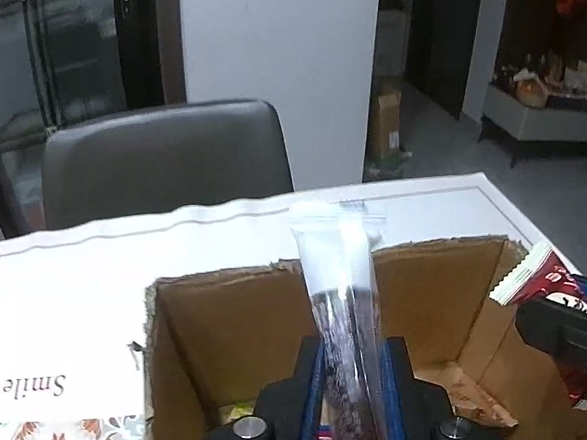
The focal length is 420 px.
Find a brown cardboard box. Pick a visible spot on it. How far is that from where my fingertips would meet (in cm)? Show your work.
Where the fingertips would meet: pixel (351, 352), depth ≈ 13.1 cm
Brown cardboard box: pixel (389, 96), depth ≈ 138.8 cm
Ahead = object depth - fingertip depth = 138.8 - 13.1 = 125.7 cm
Right of the fingertips ≈ 13.0 cm
Down from the fingertips ≈ -54.9 cm
Straight-line distance = sqrt(ahead^2 + right^2 + down^2) = sqrt(125.7^2 + 13.0^2 + (-54.9)^2) = 137.8 cm
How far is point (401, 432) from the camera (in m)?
0.080
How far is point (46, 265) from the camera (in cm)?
41.8
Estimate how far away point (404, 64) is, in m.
3.346
